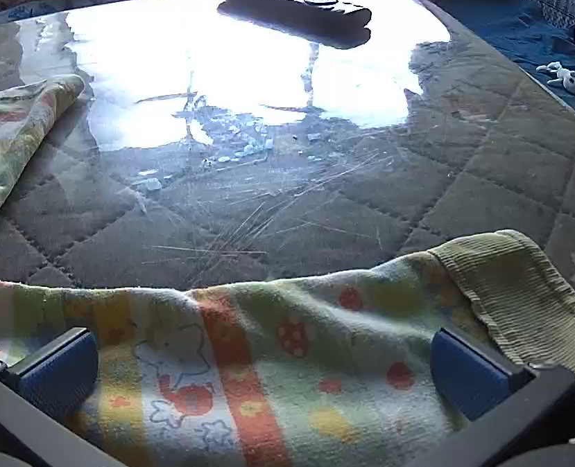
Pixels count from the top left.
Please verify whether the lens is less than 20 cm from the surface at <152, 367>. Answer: Yes
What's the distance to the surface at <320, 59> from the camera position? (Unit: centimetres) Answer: Close to 34.2 cm.
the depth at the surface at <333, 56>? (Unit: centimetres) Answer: Roughly 34.7 cm from the viewpoint.
